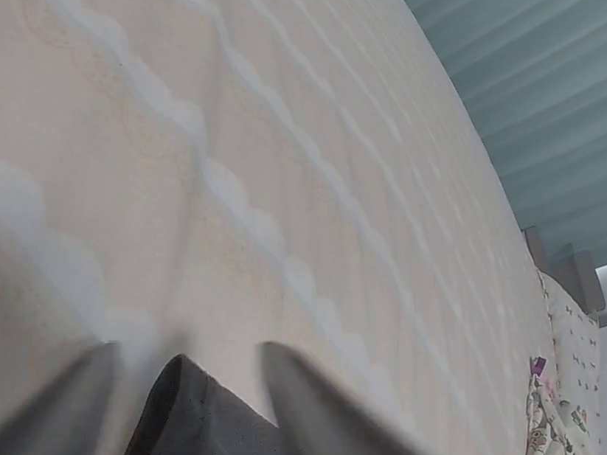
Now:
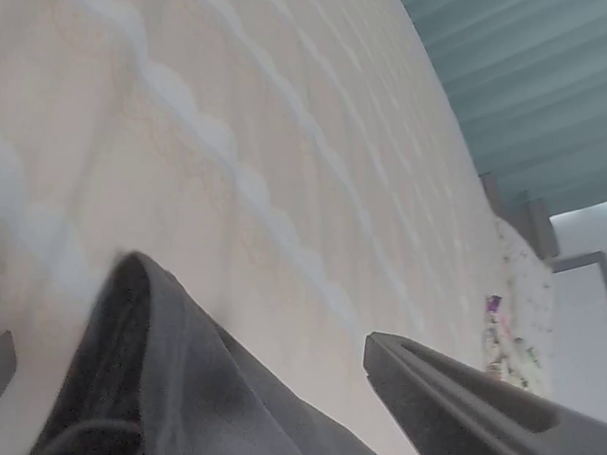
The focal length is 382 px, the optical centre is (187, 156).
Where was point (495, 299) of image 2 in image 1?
[540, 361]
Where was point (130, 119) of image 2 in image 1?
[189, 222]
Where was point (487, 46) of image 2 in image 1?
[525, 97]
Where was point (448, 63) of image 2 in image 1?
[487, 115]
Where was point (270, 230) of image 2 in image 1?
[316, 319]
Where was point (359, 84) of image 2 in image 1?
[401, 156]
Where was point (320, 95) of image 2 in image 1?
[364, 175]
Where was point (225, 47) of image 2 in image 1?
[274, 138]
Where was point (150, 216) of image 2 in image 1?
[207, 315]
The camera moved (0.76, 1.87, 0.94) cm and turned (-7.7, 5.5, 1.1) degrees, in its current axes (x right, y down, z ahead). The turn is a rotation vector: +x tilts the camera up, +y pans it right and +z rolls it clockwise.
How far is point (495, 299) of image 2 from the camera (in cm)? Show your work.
Same point in image 1: (540, 361)
Lens distortion: too large to triangulate
Estimated depth ≈ 64.9 cm
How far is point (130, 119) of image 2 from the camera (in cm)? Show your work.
Same point in image 1: (189, 222)
Lens distortion: small
With the camera's turn undone = (189, 222) rotated by (7.7, -5.5, -1.1) degrees = (153, 170)
Disparity in y = 170 − 119 = 51 px
Pixels from centre = 170 − 156 = 14 px
Depth = (focal length × move down − pixels from centre × move ahead) ÷ disparity = (382 × 1.87 − 14 × 0.94) ÷ 51 = (714.34 − 13.16) ÷ 51 = 701.18 ÷ 51 = 13.7 cm
